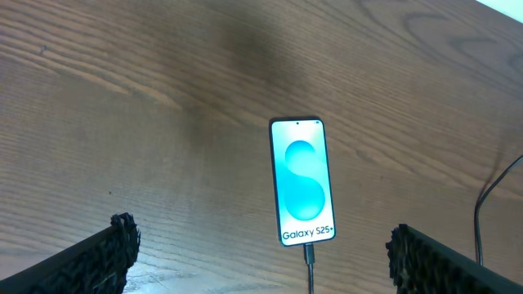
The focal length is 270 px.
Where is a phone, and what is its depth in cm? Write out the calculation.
Pixel: (298, 143)
Edge pixels: (296, 117), (307, 243)
Span in the image = √((307 - 296)² + (243 - 117)²) = 126 px
Actual span ≈ 15.9 cm
Distance = focal length · actual span / span in the image = 270 · 15.9 / 126 = 34.1 cm
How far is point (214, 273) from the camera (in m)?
0.304
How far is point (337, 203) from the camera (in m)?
0.356
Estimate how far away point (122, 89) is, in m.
0.304
